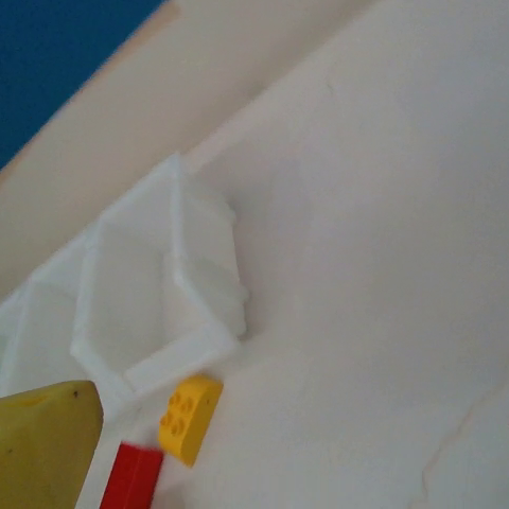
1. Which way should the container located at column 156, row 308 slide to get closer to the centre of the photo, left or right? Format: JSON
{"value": "right"}
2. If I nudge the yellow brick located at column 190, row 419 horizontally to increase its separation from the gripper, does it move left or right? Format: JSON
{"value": "left"}
